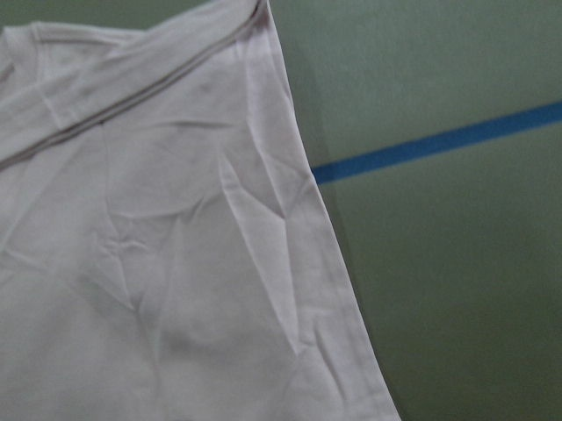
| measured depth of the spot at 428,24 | 21.1 centimeters. |
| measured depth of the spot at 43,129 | 24.0 centimeters. |
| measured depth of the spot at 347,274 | 20.3 centimeters. |
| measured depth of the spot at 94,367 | 21.6 centimeters. |
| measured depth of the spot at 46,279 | 22.7 centimeters. |
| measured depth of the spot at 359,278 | 20.1 centimeters. |
